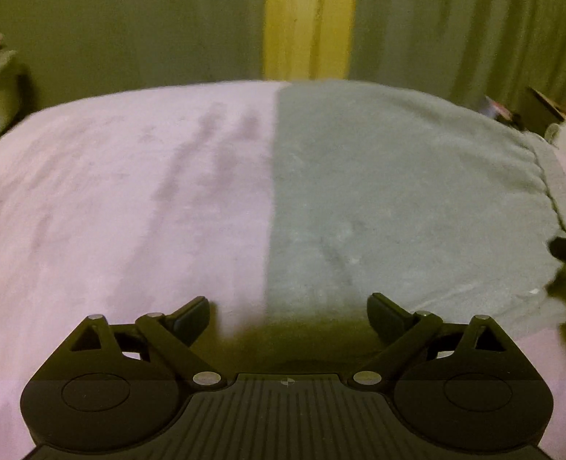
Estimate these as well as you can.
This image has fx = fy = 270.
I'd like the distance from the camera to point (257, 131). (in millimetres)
about 280 millimeters

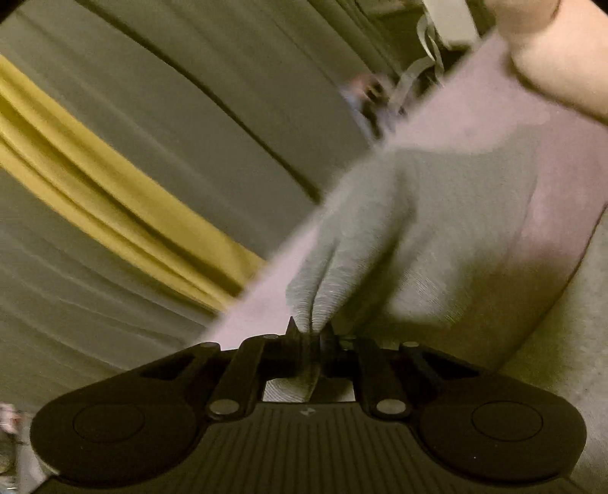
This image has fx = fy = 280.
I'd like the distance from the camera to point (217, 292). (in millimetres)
about 1016 millimeters

